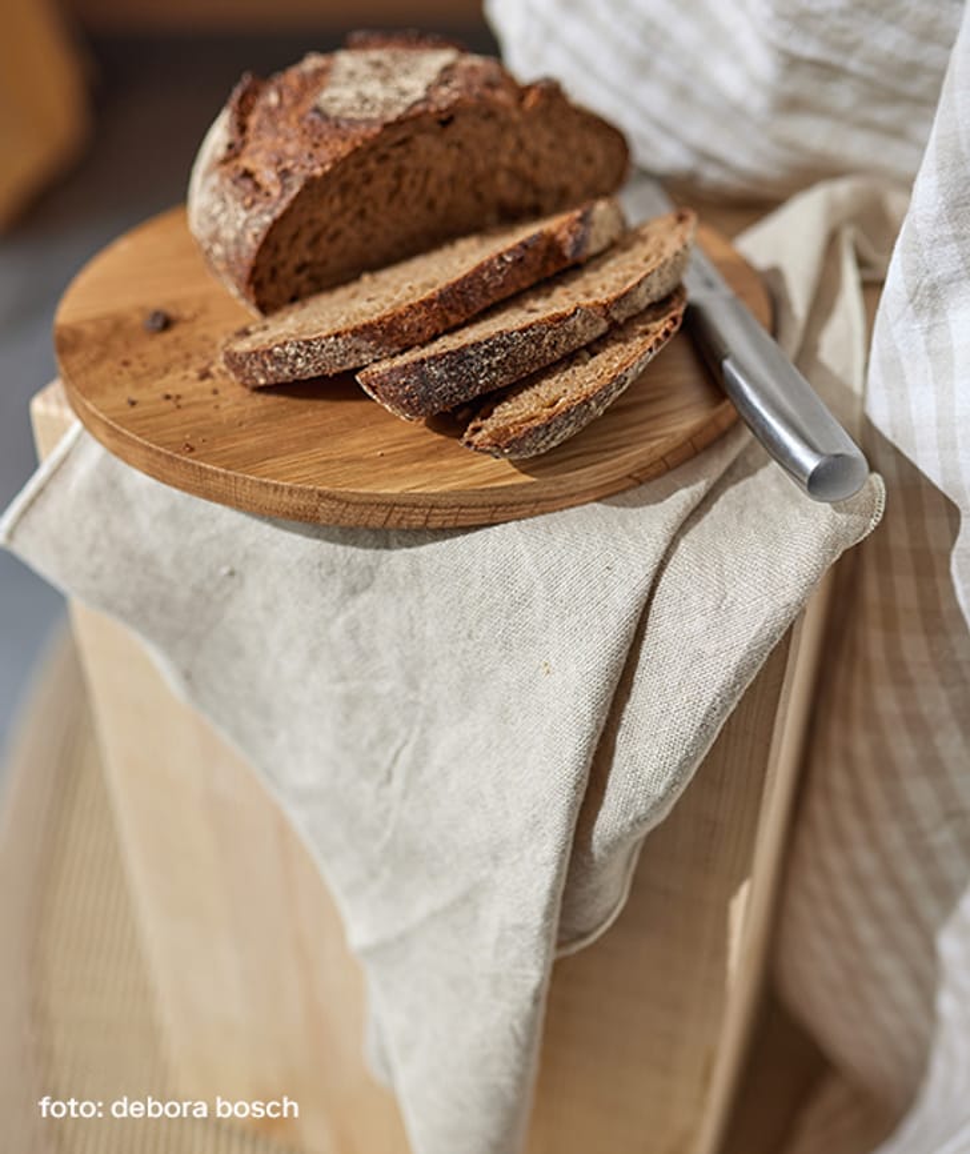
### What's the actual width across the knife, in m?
0.025 meters

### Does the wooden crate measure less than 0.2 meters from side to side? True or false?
False

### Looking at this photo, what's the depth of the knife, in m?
0.717 meters

